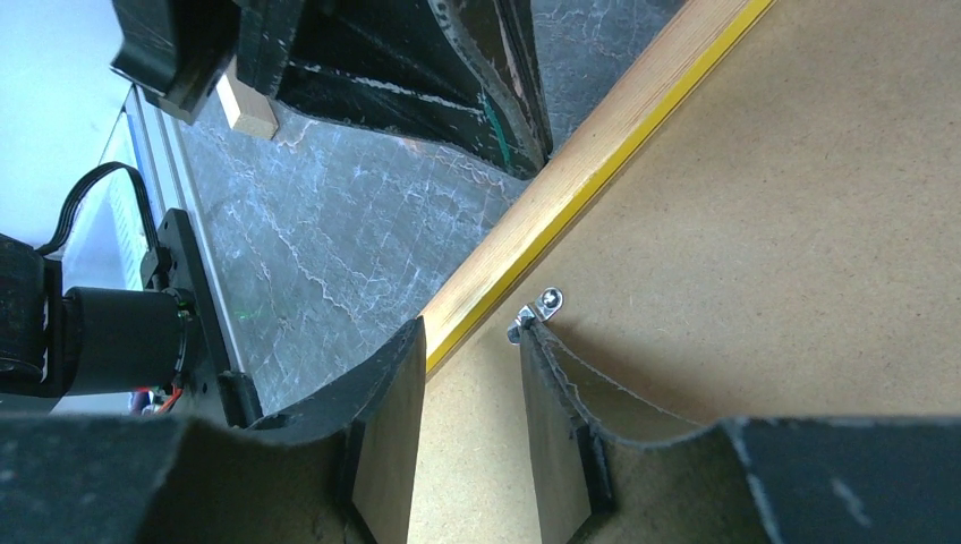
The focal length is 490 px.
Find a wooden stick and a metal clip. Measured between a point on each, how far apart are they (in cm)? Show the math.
Wooden stick: at (708, 25), depth ≈ 12.3 cm
Metal clip: at (542, 308), depth ≈ 15.4 cm
Offset across the image ≈ 8.3 cm
Depth offset = 15.4 − 12.3 = 3.1 cm
Straight-line distance = √(offset across the image² + depth offset²) = √(8.3² + 3.1²) = 8.9 cm
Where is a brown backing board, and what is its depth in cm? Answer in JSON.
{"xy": [755, 266], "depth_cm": 11.8}
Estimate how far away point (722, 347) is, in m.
0.120
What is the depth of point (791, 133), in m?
0.116
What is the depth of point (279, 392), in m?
0.258
